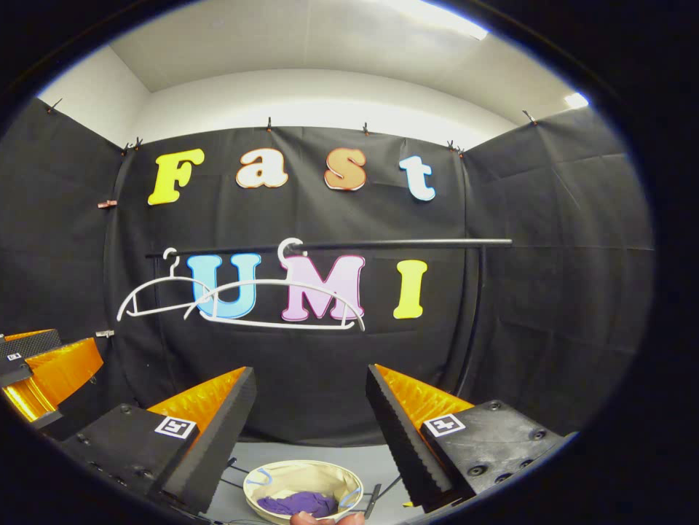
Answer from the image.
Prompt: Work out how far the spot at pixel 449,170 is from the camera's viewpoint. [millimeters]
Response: 1146 millimeters.

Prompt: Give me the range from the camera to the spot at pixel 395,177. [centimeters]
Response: 104.7 centimeters.

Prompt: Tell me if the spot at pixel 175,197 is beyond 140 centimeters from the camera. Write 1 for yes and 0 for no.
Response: 0

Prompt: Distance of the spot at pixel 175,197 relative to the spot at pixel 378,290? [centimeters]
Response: 100.5 centimeters.

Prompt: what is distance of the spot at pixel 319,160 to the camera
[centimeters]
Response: 95.4 centimeters.

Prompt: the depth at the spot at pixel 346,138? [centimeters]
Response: 99.5 centimeters.

